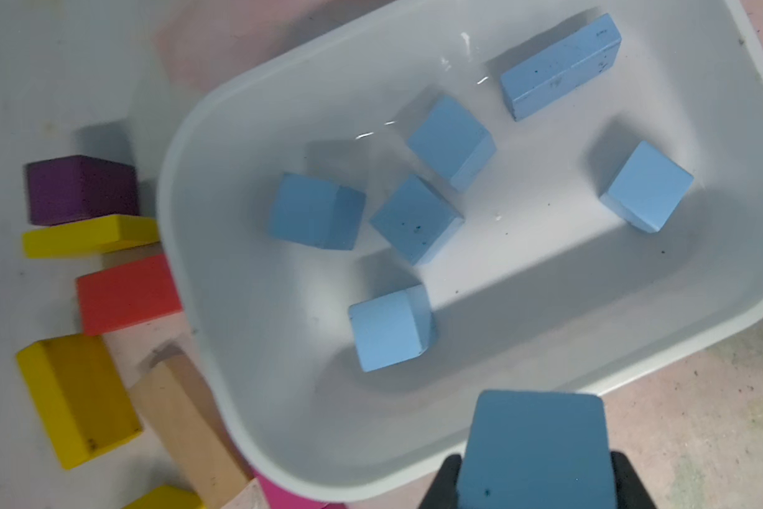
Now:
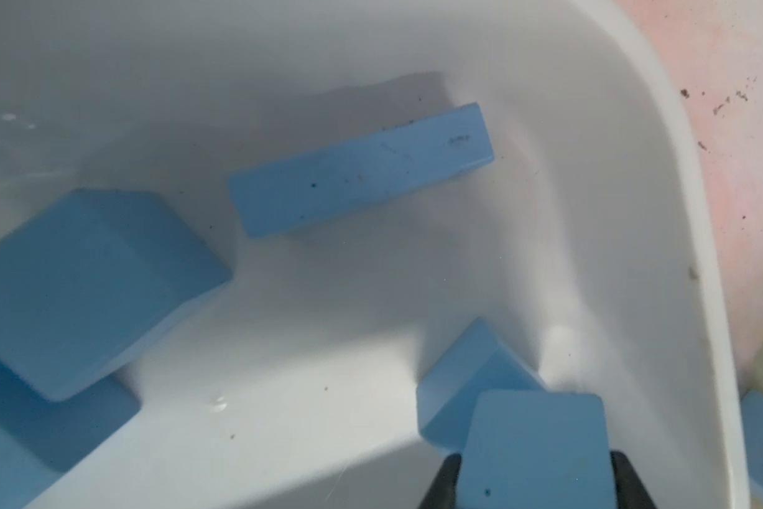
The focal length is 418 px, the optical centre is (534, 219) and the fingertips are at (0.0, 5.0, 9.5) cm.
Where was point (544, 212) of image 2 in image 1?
[658, 79]
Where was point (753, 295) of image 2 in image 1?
out of view
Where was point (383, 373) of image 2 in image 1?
[580, 193]
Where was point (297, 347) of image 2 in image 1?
[534, 186]
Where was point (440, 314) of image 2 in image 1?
[606, 154]
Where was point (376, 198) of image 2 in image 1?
[564, 76]
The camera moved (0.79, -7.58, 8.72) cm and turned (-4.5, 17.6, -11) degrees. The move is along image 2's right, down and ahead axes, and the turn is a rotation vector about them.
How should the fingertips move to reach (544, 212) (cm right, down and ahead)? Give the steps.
In image 1: (658, 79)
Lens distortion: small, but non-square pixels can throw off triangulation
Estimated depth ≈ 13.9 cm
Right of the camera = (x − centre x) × depth / focal length = (544 − 534) × 13.9 / 418 = 0.3 cm
Down from the camera = (y − centre y) × depth / focal length = (212 − 219) × 13.9 / 418 = -0.2 cm
Offset = (right, down, depth) − fingertips = (0.3, -0.2, 13.9) − (0.0, 5.0, 9.5) = (0.3, -5.2, 4.4) cm
Between the fingers? no
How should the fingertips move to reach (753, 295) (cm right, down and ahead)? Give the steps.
In image 1: out of view, so can't triangulate
Estimated depth ≈ 17.2 cm
Right of the camera ≈ 9.1 cm
Down from the camera ≈ 2.9 cm
Offset = (right, down, depth) − fingertips = (9.1, 2.9, 17.2) − (0.0, 5.0, 9.5) = (9.1, -2.1, 7.7) cm
Between the fingers? no
